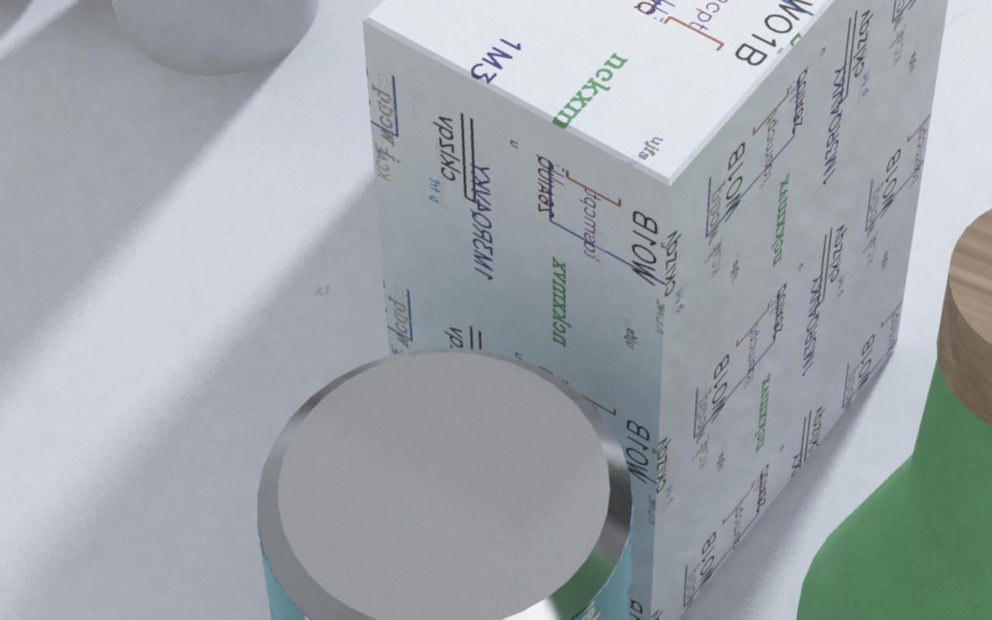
For this image, is point x=928, y=32 less than 9.5 inches away from the camera?
Answer: nope
Work out whether point x=470, y=197 or point x=822, y=619 is the more distant one.
Answer: That would be point x=470, y=197.
How far off is point x=261, y=616 from whoever took this picture (inches)?
Answer: That's 25.4 inches.
